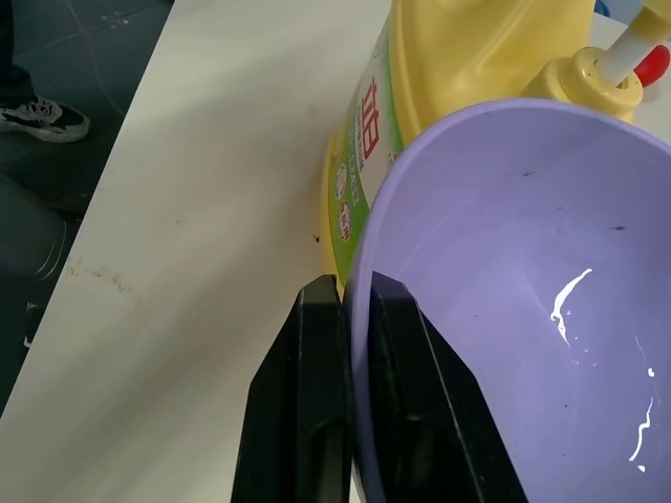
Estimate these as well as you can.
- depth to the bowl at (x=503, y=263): 0.14 meters
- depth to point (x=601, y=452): 0.13 meters
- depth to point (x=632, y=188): 0.12 meters
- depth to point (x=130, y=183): 0.28 meters
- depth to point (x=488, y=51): 0.14 meters
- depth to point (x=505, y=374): 0.13 meters
